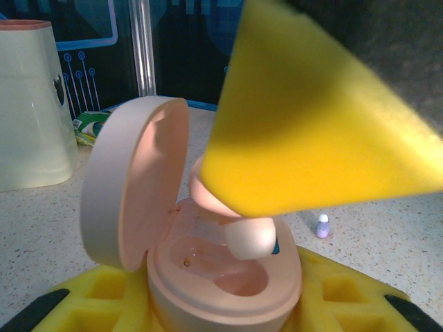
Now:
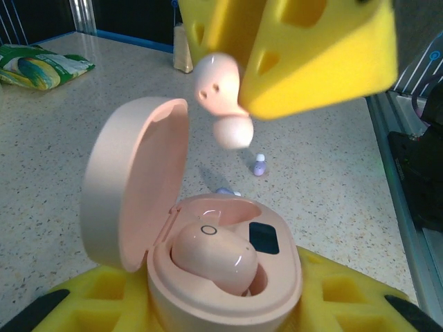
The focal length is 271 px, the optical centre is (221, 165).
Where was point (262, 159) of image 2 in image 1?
[325, 219]
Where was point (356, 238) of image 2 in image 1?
out of view
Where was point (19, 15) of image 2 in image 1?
[96, 87]
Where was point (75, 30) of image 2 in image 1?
[139, 96]
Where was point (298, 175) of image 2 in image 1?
[367, 238]
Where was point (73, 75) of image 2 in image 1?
hidden
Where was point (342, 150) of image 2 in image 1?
[415, 210]
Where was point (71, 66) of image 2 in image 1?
hidden
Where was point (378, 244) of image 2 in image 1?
out of view
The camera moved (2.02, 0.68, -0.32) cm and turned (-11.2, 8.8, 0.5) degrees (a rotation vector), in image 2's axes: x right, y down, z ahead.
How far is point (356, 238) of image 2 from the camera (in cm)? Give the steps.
Same point in image 1: out of view, so can't triangulate
Estimated depth ≈ 27.5 cm
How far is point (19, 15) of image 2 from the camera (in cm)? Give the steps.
Same point in image 1: (96, 87)
Lens distortion: small
With the camera's turn undone = (96, 87) rotated by (11.2, -8.8, -0.5) degrees = (26, 16)
Parallax in x = 26 - 19 = 7 px, too small to triangulate
Estimated depth ≈ 56.8 cm
